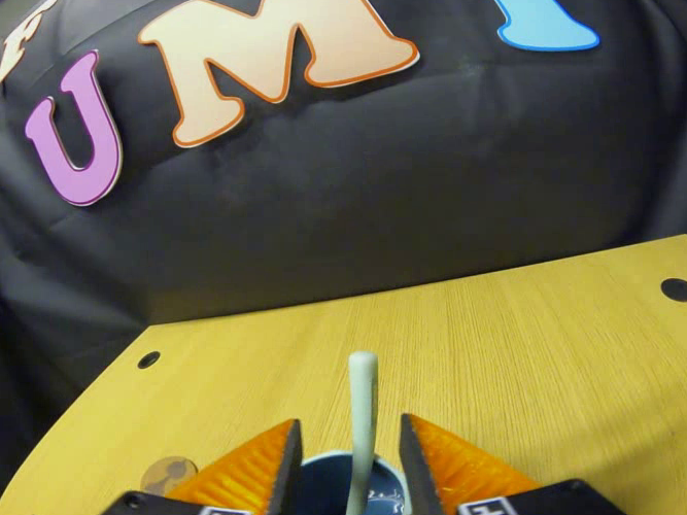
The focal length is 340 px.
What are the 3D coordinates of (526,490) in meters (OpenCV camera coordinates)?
(0.056, 0.079, 0.064)

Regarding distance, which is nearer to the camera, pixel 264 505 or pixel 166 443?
pixel 264 505

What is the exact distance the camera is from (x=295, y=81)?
37.7 centimetres

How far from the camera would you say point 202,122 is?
41.2cm

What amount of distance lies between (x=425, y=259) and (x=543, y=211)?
192 millimetres

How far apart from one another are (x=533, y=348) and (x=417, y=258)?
233 mm

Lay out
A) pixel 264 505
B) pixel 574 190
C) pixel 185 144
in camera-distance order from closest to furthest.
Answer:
pixel 264 505 → pixel 574 190 → pixel 185 144

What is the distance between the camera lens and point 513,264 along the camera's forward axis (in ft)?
1.47

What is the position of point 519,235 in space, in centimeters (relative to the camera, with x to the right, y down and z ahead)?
(25.0, -4.0, 42.4)

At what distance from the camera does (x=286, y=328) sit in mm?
490

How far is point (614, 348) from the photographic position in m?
0.23

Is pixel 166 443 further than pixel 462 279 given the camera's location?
No

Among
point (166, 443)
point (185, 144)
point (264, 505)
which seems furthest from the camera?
point (185, 144)

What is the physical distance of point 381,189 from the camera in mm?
432

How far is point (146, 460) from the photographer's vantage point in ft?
0.89

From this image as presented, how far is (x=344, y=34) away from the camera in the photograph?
337mm

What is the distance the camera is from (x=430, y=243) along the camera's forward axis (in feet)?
1.50

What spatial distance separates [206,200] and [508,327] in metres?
0.46

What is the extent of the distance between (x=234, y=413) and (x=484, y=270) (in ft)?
1.34

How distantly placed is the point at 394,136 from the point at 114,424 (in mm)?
620

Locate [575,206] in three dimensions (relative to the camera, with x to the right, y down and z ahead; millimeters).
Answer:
(329, -90, 383)

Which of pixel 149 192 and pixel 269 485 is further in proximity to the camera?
pixel 149 192

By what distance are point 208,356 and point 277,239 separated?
240 mm
